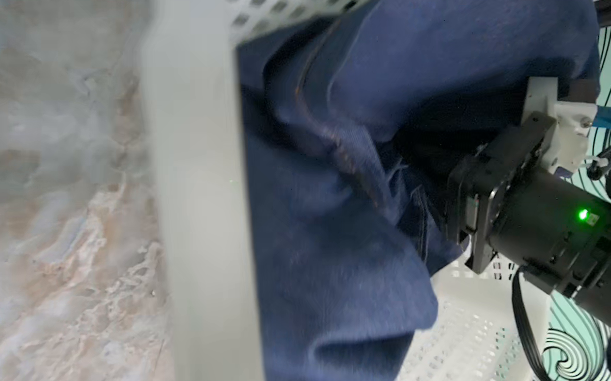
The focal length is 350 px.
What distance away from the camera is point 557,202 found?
174 millimetres

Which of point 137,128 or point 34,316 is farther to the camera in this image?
point 137,128

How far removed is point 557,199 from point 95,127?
0.223m

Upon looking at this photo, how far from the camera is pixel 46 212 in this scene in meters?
0.138

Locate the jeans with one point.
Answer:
[343, 234]

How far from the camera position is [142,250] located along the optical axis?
0.159m

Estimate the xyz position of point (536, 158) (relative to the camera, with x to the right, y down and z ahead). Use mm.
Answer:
(132, -17, 183)

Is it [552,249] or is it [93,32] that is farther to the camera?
[552,249]

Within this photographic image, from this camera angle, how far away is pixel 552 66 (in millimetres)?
194

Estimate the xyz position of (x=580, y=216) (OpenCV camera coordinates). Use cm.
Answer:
(14.8, 1.3, 16.8)

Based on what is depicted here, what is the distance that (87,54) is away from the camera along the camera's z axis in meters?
0.147

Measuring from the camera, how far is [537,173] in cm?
18.5

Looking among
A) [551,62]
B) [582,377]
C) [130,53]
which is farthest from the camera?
[582,377]

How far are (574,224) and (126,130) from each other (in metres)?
0.221

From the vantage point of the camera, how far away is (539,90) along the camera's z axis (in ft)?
0.640

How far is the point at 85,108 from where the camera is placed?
14.6cm

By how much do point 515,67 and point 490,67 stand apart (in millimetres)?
18

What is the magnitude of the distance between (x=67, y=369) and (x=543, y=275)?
228 mm
